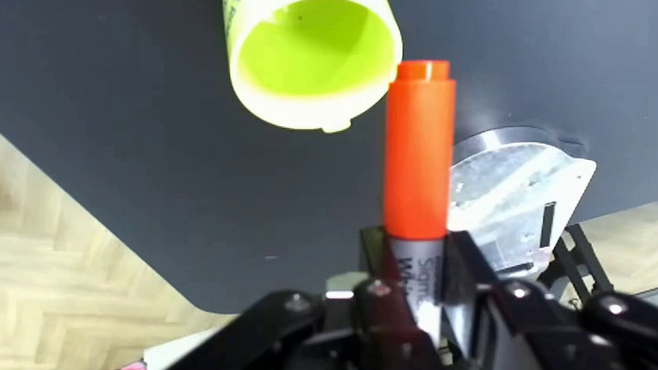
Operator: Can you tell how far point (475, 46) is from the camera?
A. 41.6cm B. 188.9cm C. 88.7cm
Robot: A
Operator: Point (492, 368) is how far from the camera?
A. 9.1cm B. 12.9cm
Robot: B
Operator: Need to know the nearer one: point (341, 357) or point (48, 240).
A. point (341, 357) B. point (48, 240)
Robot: A
